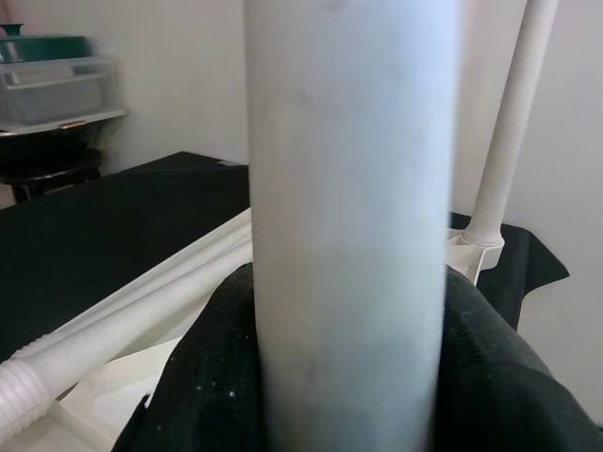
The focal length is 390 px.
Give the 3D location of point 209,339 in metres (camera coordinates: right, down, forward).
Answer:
(-0.015, 0.018, 0.062)

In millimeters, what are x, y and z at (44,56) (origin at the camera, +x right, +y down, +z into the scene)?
(-554, -365, 828)

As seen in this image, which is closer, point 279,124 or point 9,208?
point 279,124

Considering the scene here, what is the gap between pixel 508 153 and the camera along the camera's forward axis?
0.475 metres

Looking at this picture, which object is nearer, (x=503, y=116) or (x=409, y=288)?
(x=409, y=288)

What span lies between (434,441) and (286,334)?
32 mm

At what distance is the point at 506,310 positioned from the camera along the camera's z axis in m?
0.463

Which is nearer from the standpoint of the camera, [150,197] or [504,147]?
[504,147]

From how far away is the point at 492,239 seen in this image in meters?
0.528

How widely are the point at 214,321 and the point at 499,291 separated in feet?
1.687

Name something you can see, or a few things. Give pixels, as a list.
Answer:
- ribbed white tube (84,355)

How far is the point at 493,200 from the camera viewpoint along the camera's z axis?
0.511 metres

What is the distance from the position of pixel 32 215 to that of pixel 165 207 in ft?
0.820

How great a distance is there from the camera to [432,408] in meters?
0.062

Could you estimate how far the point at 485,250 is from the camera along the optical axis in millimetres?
517

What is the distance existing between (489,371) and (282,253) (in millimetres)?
34

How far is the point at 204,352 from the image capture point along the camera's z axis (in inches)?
2.33

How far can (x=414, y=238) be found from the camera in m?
0.057
